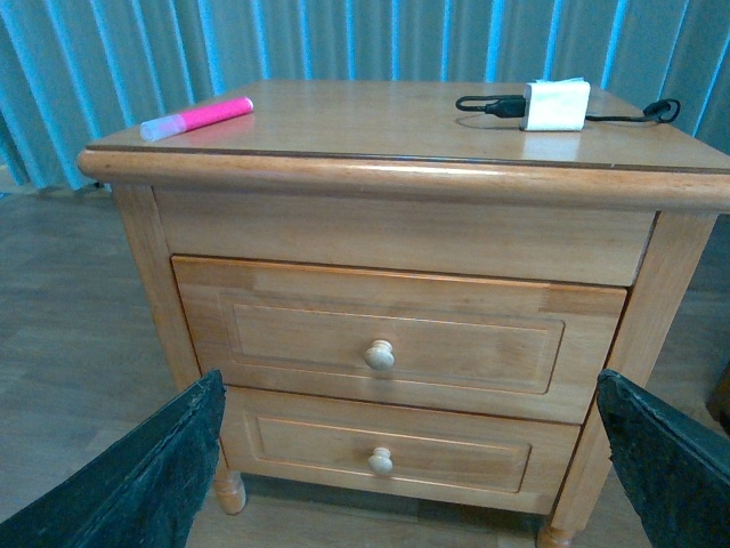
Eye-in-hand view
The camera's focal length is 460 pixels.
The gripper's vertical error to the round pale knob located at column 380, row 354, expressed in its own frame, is 0.18 meters down.
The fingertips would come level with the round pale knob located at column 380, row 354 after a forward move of 0.23 meters.
